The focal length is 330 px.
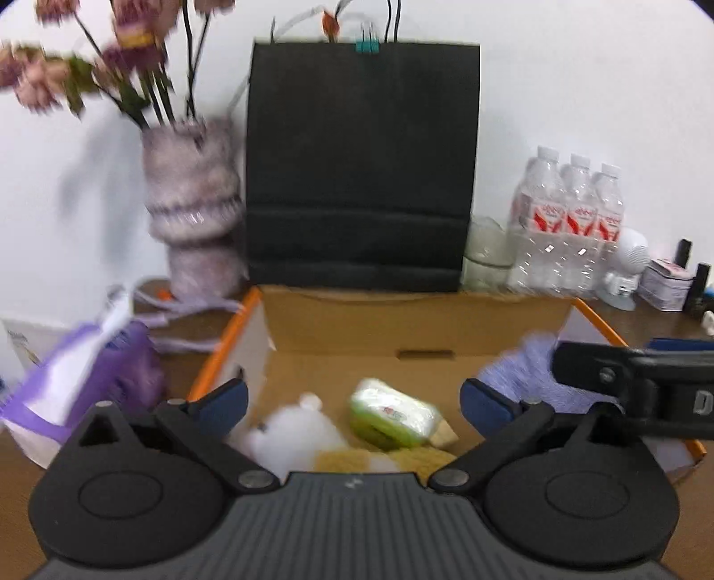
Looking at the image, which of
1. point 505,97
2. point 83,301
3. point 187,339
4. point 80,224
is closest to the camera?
point 187,339

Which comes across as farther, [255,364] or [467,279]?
[467,279]

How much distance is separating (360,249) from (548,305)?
8.55 inches

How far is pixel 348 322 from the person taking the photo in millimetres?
316

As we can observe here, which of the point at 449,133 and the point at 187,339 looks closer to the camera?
the point at 449,133

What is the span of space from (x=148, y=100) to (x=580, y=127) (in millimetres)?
610

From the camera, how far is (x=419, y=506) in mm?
51

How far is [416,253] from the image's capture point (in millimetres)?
374

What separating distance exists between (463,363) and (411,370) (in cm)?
5.6

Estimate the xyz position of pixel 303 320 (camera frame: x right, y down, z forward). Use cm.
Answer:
(-4.9, 1.9, 31.5)

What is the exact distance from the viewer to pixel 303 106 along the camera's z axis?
1.025 ft

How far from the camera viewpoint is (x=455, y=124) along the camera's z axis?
30.5 centimetres

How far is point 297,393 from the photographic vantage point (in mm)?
282

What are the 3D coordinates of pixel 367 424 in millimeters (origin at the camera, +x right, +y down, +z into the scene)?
(9, 91, 231)

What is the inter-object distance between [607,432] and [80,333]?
362mm

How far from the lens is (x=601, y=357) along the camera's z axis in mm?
98

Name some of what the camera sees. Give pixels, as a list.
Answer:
- purple tissue pack (85, 379)

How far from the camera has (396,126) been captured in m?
0.317
